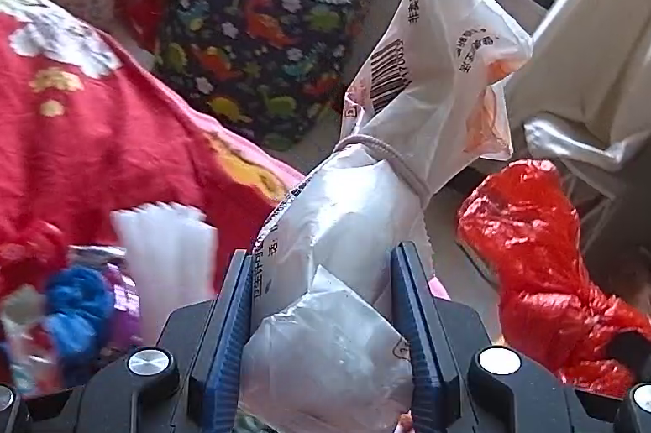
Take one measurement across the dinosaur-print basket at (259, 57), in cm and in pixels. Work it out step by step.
Actual size ≈ 49.2 cm
Edge pixels: (165, 11), (342, 71)
Size in pixels = √((342 - 165)² + (71 - 11)²) = 187 px
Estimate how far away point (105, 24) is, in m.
1.44
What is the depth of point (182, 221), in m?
0.19
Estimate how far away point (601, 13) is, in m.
1.15
